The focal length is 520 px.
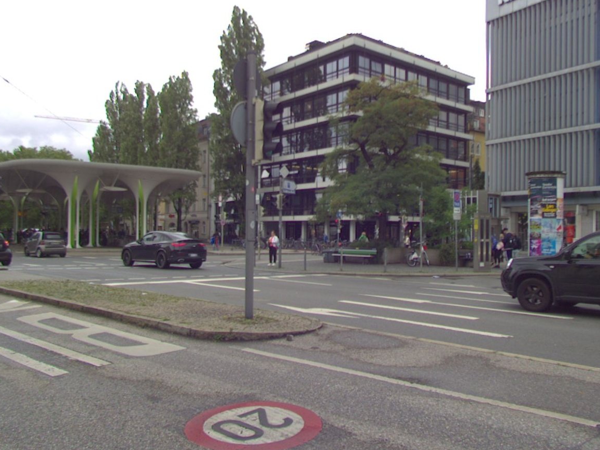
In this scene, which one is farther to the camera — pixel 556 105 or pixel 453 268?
pixel 556 105

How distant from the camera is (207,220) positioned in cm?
7998

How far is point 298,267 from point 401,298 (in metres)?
12.0

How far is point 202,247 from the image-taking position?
21.5 metres

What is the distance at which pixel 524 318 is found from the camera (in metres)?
9.28

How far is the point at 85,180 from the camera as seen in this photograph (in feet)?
140

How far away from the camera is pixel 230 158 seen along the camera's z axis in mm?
60093

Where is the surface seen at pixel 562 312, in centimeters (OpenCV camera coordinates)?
(499, 161, 977)

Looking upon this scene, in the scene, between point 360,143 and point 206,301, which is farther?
point 360,143

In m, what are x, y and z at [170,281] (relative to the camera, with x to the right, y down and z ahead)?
(-4.00, 1.70, 16.05)

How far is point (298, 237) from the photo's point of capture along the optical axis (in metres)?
68.3

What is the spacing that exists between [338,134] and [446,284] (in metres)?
12.7

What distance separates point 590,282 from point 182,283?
34.5 ft

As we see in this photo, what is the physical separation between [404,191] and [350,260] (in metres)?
4.53

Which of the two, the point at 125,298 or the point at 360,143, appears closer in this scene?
the point at 125,298

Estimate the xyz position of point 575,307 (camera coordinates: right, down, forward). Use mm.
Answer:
(5131, 1501, 9604)

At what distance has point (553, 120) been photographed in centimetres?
3572

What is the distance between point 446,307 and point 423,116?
15.6m

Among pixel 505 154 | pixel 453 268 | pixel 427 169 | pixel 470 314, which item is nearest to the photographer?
pixel 470 314

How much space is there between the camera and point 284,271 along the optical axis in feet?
70.7

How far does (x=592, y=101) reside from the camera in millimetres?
33635

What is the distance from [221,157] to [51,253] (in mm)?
31771

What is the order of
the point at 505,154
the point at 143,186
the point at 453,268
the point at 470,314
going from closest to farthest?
1. the point at 470,314
2. the point at 453,268
3. the point at 505,154
4. the point at 143,186
